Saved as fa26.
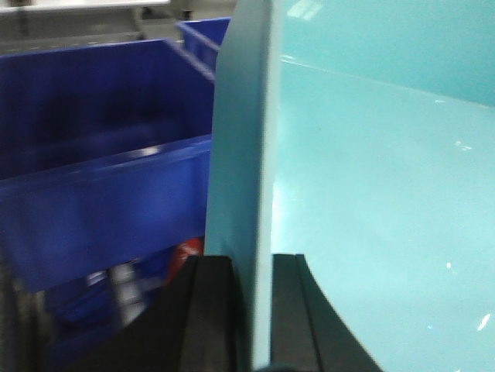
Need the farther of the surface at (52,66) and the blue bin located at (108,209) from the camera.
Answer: The surface at (52,66).
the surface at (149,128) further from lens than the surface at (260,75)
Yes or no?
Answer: Yes.
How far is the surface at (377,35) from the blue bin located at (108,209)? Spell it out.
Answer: Thirty-seven centimetres.
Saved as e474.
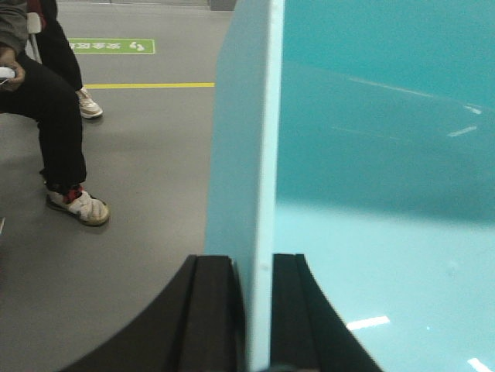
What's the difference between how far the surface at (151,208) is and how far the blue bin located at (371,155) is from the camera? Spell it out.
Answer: One hundred thirty-nine centimetres.
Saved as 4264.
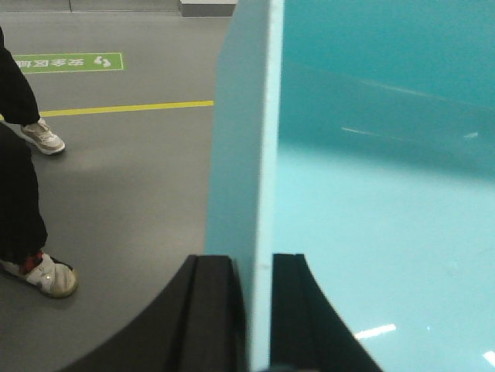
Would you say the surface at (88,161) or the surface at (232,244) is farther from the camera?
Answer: The surface at (88,161).
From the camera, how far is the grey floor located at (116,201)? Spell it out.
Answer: One hundred forty-one centimetres.
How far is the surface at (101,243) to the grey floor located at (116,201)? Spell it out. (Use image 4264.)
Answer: Seventeen centimetres.
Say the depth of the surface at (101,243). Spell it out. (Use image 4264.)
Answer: One hundred thirty centimetres.
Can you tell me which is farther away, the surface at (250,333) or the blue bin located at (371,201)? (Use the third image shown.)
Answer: The blue bin located at (371,201).
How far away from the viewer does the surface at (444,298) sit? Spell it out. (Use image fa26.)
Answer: Twenty-one centimetres.
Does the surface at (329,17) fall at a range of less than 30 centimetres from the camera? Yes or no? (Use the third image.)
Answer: Yes.
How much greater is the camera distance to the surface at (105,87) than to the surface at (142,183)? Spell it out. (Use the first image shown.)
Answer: Thirty-three centimetres.
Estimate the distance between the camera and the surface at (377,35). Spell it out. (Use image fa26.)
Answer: Twenty-two centimetres.
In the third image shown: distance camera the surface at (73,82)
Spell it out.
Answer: Two hundred forty-one centimetres.
